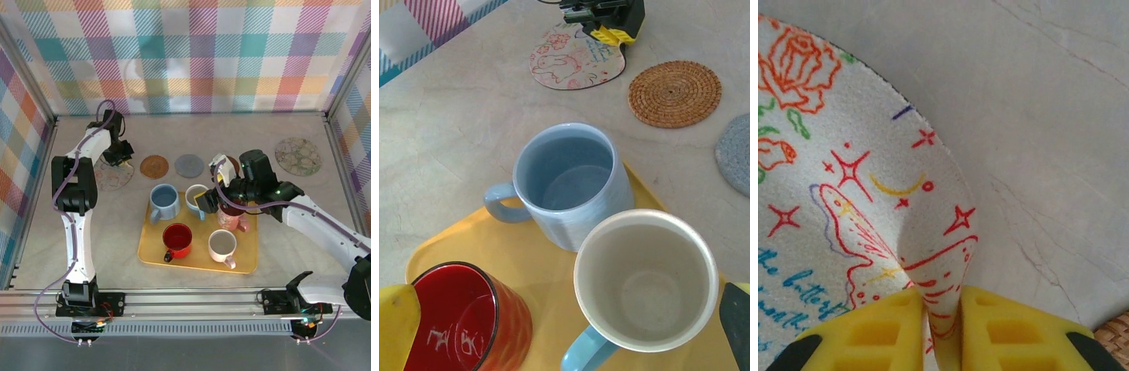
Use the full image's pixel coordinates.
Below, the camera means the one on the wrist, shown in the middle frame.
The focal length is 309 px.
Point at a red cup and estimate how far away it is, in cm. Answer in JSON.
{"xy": [463, 324], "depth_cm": 28.9}
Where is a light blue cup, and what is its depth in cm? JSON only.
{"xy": [565, 183], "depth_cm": 33.9}
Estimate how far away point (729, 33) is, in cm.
39.8
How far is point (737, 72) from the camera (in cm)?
36.4
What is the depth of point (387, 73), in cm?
62.1
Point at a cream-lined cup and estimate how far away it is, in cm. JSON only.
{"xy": [646, 281], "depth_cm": 26.8}
